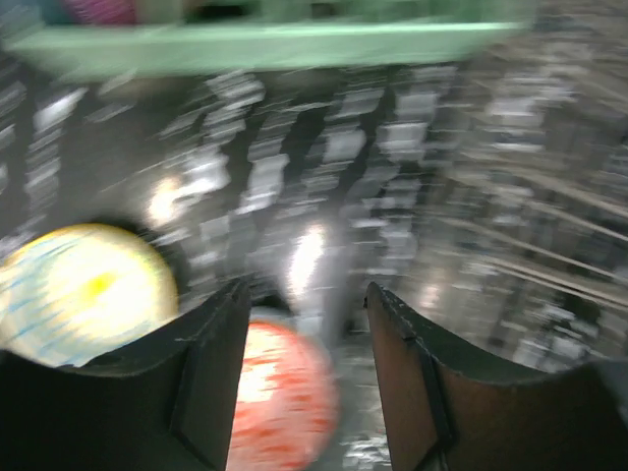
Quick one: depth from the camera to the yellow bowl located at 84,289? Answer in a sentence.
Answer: The yellow bowl located at 84,289 has a depth from the camera of 335 millimeters.
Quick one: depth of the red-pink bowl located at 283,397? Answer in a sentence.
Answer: The red-pink bowl located at 283,397 has a depth from the camera of 275 millimeters.
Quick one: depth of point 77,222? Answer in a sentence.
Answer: Point 77,222 has a depth from the camera of 337 millimeters.
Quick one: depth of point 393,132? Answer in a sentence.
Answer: Point 393,132 has a depth from the camera of 368 millimeters.
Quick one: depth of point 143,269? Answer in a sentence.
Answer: Point 143,269 has a depth from the camera of 341 millimeters.
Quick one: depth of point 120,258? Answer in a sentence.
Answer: Point 120,258 has a depth from the camera of 333 millimeters.
